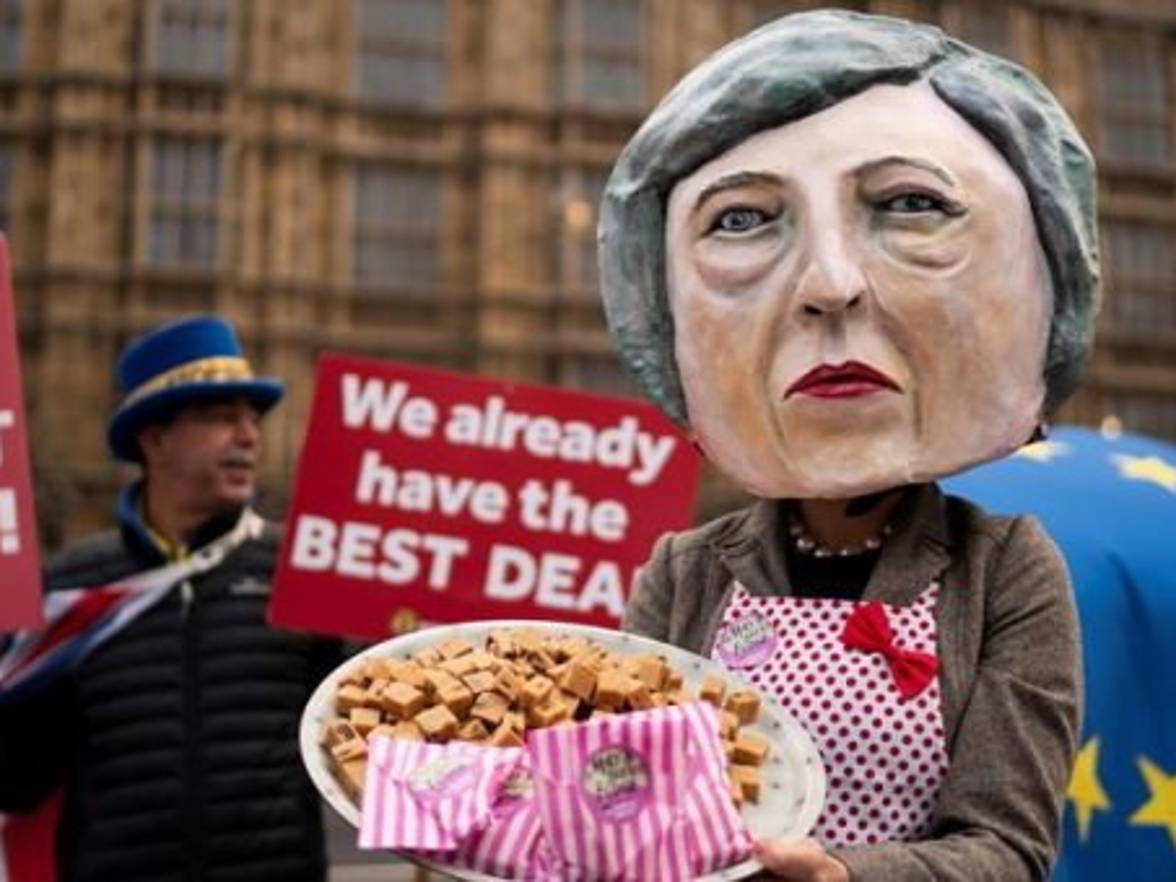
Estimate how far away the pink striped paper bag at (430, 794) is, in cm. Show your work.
Edge pixels: (366, 762), (520, 762)
Real size ≈ 13.3 cm
Size in pixels = 520 - 366 = 154 px
Focal length ≈ 1370 px
Depth = focal length · real size / size in pixels = 1370 · 13.3 / 154 = 118.3 cm
